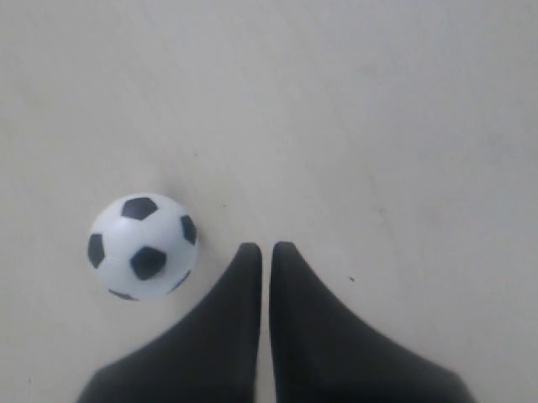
offset to the ball seen at 144,247, gripper frame	left: 37 mm, up: 12 mm, forward: 5 mm
